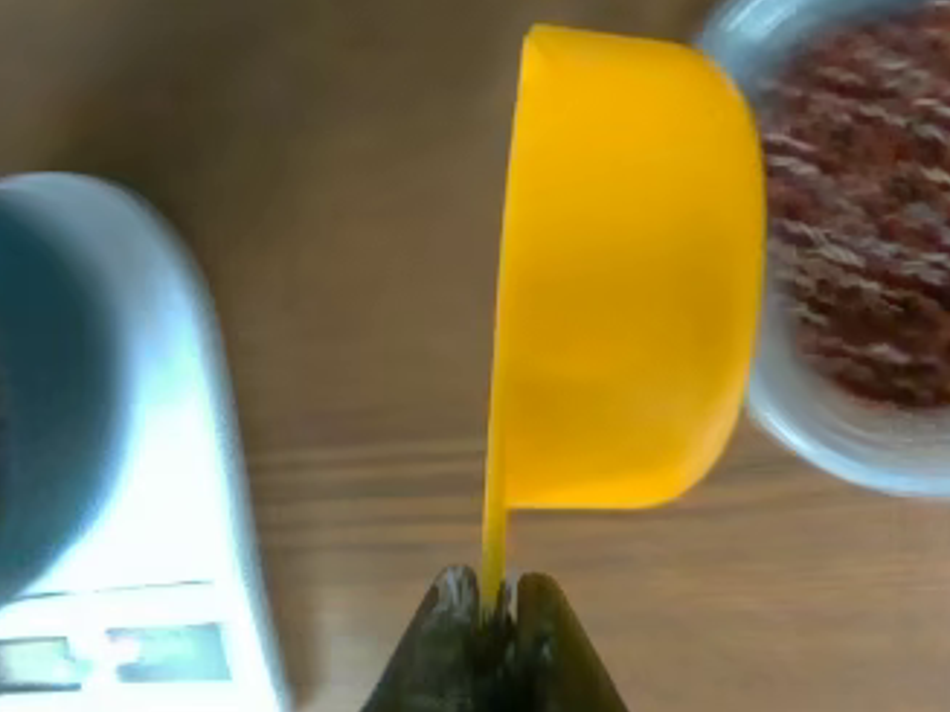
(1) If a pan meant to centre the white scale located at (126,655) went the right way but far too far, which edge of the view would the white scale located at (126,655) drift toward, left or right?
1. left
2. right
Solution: 2
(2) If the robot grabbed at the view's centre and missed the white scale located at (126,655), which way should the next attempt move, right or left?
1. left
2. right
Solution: 1
